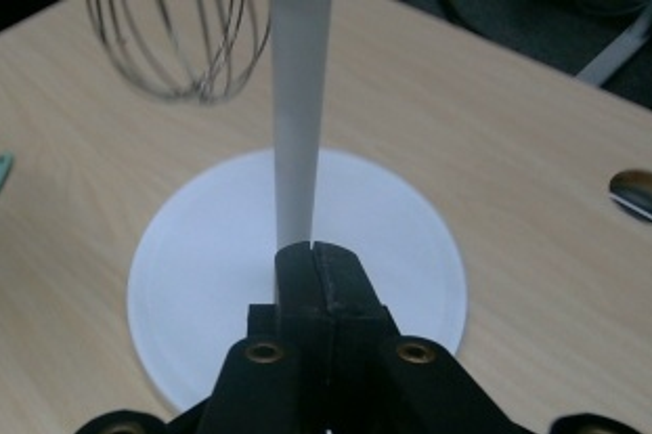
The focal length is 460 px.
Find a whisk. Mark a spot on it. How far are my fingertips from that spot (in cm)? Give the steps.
Where the fingertips would meet: at (307, 277), depth ≈ 11.2 cm
Whisk: at (185, 47), depth ≈ 43.2 cm
Forward = object depth - fingertip depth = 43.2 - 11.2 = 32.0 cm
Right of the fingertips ≈ -9.1 cm
Down from the fingertips ≈ -20.1 cm
Total distance = √(forward² + right² + down²) = √(32.0² + (-9.1)² + (-20.1)²) = 38.9 cm
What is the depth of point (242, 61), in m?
0.415
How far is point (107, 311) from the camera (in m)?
0.292
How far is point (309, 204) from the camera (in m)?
0.213
